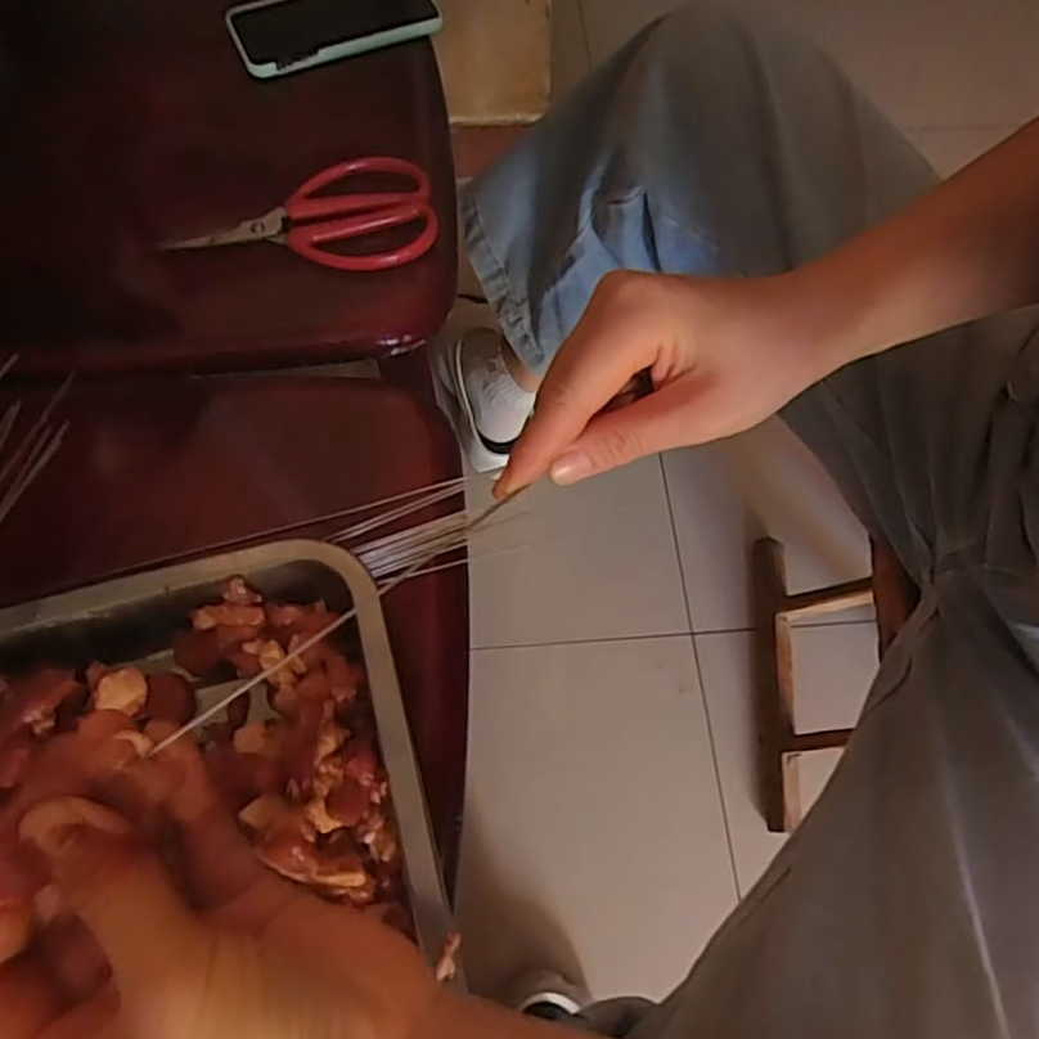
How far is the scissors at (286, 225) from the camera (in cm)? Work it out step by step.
Opposite edges: (164, 242), (435, 240)
Actual size across the line of sight: about 17.8 cm
Apparent size = sqrt((435 - 164)^2 + (242 - 240)^2) = 271 px
Focal length: about 740 px
Distance from the camera = focal length * actual size / apparent size = 740 * 17.8 / 271 = 48.6 cm
